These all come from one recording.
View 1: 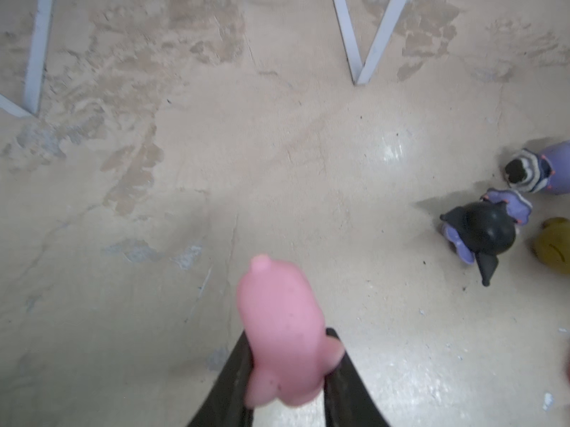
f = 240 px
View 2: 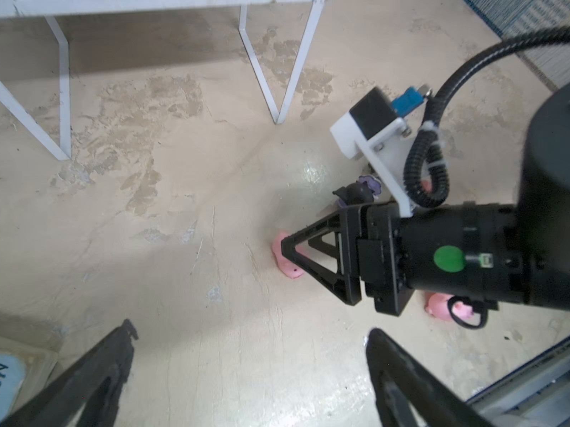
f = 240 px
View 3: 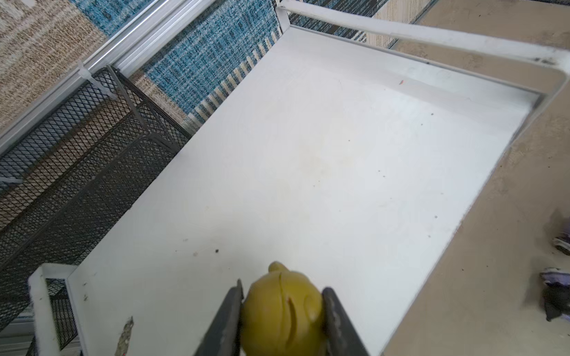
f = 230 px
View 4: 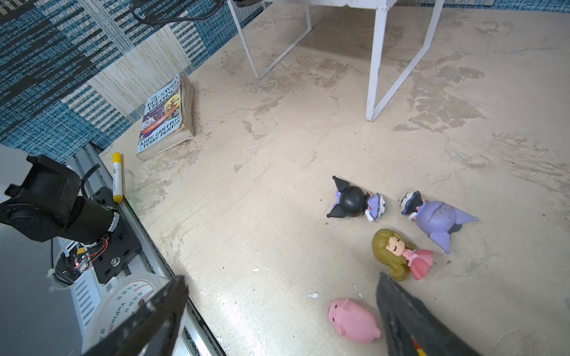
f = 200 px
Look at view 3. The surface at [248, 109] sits 7.9 inches from the camera.
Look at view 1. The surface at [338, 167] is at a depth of 7.8 inches.
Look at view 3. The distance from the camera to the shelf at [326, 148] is 6.3 inches.
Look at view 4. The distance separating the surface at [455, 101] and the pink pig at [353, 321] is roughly 13.1 inches.
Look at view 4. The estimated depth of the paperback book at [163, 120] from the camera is 17.9 inches.
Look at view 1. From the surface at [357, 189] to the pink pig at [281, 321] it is 5.6 inches.
